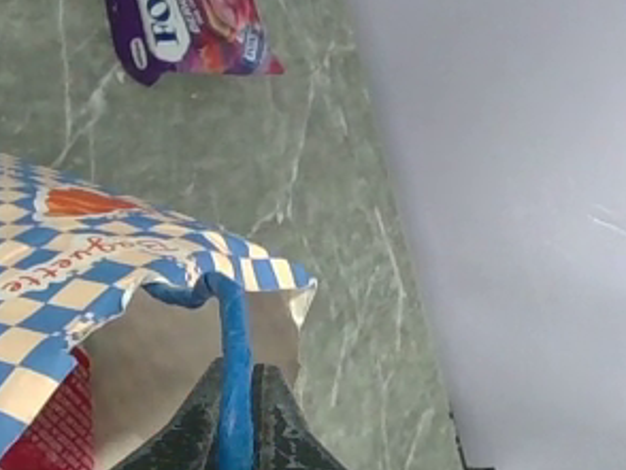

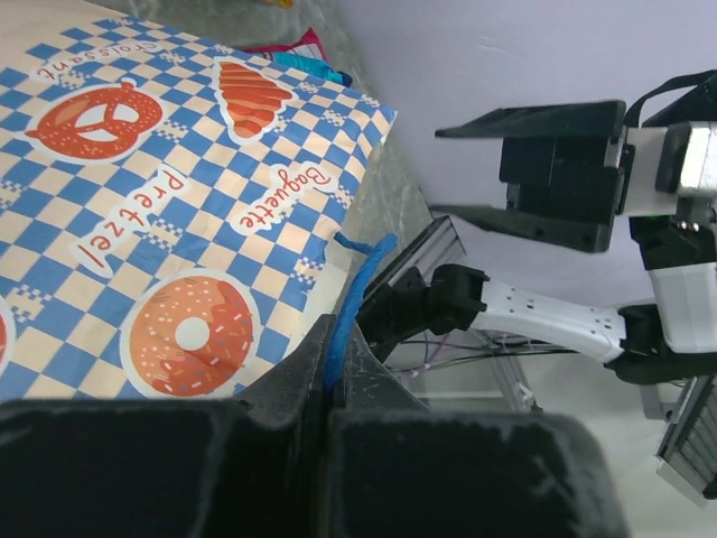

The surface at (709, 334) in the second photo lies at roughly 0.484 metres from the camera.
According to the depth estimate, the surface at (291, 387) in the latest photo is 0.087 metres from the camera.
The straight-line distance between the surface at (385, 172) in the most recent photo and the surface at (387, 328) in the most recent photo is 0.282 metres.
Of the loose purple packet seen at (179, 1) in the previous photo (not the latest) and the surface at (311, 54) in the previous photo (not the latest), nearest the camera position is the loose purple packet seen at (179, 1) in the previous photo (not the latest).
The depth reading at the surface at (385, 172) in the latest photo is 0.765 metres.
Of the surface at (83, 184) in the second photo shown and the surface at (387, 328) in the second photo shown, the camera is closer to the surface at (83, 184) in the second photo shown.
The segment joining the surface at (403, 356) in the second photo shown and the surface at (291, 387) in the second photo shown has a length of 0.719 metres.
